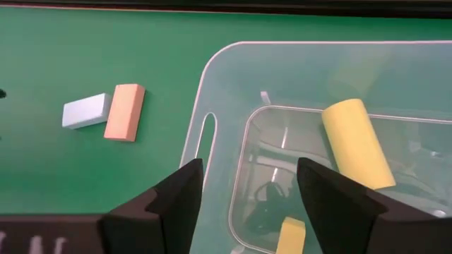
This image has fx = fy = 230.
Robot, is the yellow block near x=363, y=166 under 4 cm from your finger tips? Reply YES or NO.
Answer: NO
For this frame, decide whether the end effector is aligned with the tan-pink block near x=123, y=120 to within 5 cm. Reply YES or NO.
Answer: NO
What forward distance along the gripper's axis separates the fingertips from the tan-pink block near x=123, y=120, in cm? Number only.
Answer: 13
